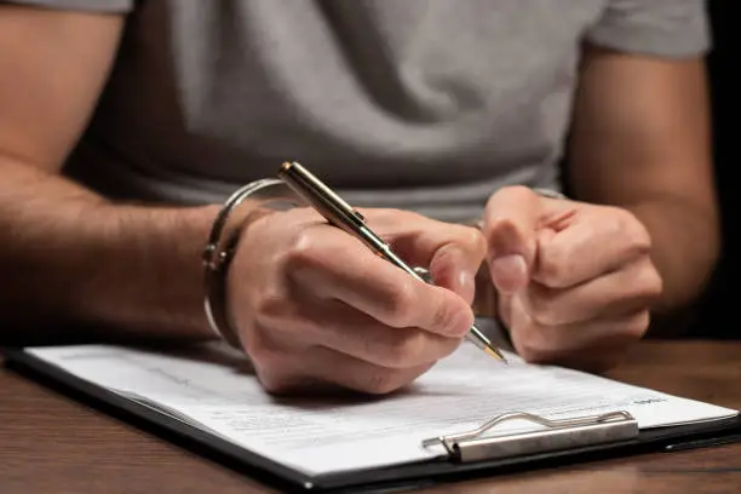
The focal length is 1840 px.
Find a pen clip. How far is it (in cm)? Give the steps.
Position in the image: (320, 196)
Edges: (281, 166), (363, 227)
Apparent size = √((363 - 281)² + (227 - 166)²) = 102 px
True size ≈ 4.3 cm
Distance from the camera = focal length · true size / apparent size = 1840 · 4.3 / 102 = 77.6 cm
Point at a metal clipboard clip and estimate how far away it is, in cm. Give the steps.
Position in the image: (536, 438)
Edges: (423, 446), (636, 424)
Apparent size = √((636 - 423)² + (446 - 424)²) = 214 px
True size ≈ 8.1 cm
Distance from the camera = focal length · true size / apparent size = 1840 · 8.1 / 214 = 69.6 cm
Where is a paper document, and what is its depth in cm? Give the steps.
Position in the image: (362, 415)
Edges: (33, 352), (735, 411)
Apparent size = √((735 - 33)² + (411 - 352)²) = 704 px
True size ≈ 29.3 cm
Distance from the camera = focal length · true size / apparent size = 1840 · 29.3 / 704 = 76.6 cm
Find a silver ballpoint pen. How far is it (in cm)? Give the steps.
Position in the image: (358, 229)
Edges: (283, 164), (506, 360)
Apparent size = √((506 - 283)² + (360 - 164)²) = 297 px
True size ≈ 12.5 cm
Distance from the camera = focal length · true size / apparent size = 1840 · 12.5 / 297 = 77.4 cm
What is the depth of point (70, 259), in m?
0.925
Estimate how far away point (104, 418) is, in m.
0.763
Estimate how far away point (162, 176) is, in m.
1.096
